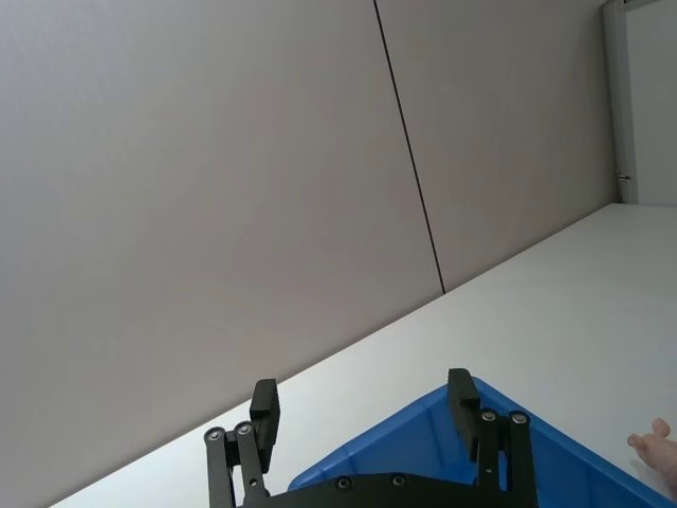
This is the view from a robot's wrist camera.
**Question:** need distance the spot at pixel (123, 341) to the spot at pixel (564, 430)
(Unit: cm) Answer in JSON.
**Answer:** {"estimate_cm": 44.8}

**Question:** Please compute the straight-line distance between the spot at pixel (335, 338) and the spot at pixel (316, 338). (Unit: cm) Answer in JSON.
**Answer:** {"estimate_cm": 3.0}

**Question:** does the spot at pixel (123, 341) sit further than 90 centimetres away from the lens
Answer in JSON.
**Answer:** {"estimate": false}

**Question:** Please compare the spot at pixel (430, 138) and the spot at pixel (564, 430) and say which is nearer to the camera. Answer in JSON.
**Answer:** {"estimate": "spot at pixel (564, 430)"}

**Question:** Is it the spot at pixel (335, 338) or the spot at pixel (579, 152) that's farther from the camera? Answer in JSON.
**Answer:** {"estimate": "spot at pixel (579, 152)"}

